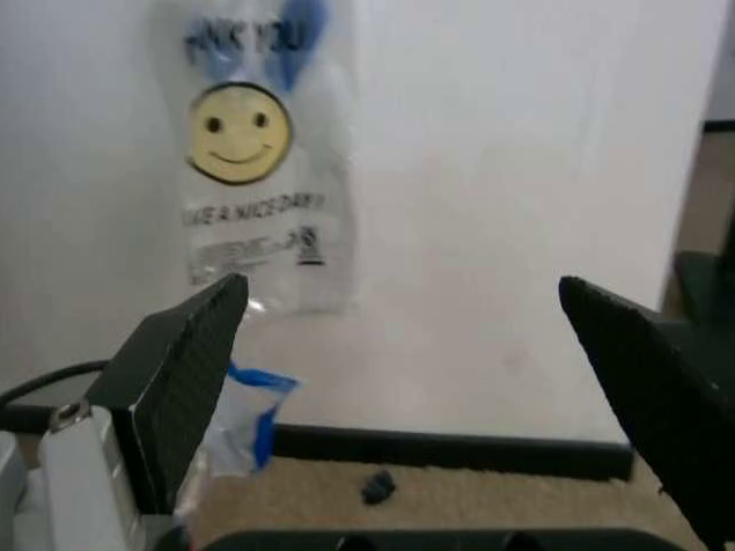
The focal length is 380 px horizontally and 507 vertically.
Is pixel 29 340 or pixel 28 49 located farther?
pixel 29 340

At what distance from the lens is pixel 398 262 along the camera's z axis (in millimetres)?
507

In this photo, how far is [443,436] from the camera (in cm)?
58.8

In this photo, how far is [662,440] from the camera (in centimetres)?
8.8

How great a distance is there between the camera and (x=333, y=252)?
512 mm

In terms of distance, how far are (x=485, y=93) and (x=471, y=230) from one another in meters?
0.125

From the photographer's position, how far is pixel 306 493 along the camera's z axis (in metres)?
0.584

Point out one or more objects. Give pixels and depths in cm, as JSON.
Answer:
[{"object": "wall", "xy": [396, 171], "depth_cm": 47.0}]

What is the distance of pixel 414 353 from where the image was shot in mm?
549

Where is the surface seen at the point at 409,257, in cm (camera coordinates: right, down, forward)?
(5.5, -1.8, 50.3)

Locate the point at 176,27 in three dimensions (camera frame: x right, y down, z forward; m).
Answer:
(-0.225, -0.219, 0.435)

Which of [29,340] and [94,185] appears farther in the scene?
[29,340]

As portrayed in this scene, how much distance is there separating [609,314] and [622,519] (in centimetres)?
56.9

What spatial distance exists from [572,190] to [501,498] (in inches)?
13.63

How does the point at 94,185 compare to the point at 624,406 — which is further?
the point at 94,185

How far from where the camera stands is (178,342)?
3.19 inches

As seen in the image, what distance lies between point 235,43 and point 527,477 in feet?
1.984

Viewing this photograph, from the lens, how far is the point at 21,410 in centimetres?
68.3
